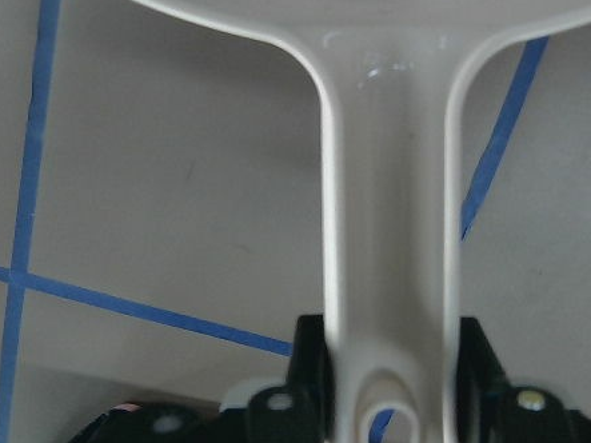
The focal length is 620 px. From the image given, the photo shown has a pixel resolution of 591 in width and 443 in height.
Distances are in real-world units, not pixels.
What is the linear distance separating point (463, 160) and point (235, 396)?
24.3cm

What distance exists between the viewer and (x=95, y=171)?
0.347 meters

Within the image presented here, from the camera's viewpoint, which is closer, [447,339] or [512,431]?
[512,431]

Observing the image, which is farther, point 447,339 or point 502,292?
point 502,292

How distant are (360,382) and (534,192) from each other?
0.224 m

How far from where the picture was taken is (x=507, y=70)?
311 mm

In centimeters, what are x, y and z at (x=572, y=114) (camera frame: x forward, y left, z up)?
(31.5, -14.6, 5.7)

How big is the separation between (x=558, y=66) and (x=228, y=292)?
0.218m

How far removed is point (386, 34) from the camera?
0.461 ft

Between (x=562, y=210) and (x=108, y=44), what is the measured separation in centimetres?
25.7

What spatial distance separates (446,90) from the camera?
0.138m

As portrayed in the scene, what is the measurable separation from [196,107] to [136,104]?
3.2cm

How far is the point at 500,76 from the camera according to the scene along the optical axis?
31.2 cm

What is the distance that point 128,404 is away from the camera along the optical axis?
1.281ft

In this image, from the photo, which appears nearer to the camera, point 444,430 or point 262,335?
point 444,430

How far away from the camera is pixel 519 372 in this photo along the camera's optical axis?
0.358 m

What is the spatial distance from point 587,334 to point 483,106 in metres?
0.148

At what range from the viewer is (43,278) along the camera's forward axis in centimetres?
37.0

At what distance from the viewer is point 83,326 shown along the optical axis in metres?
0.376

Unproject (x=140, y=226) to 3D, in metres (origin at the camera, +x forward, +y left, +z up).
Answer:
(0.353, 0.086, -0.003)

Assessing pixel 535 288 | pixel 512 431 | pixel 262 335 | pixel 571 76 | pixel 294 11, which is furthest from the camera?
pixel 262 335

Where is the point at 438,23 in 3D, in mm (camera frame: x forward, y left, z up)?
(141, -33, 46)

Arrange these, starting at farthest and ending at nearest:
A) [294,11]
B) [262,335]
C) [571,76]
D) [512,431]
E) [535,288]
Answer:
[262,335], [535,288], [571,76], [294,11], [512,431]
